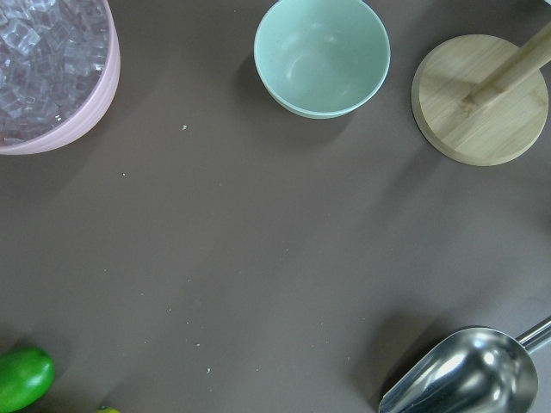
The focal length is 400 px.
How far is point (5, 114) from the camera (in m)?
0.386
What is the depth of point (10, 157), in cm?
42.6
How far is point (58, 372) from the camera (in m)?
0.395
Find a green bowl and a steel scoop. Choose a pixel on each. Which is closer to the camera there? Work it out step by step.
Green bowl: at (322, 51), depth ~ 43.8 cm
Steel scoop: at (480, 370), depth ~ 38.3 cm
Depths: 38.3 < 43.8
Answer: steel scoop
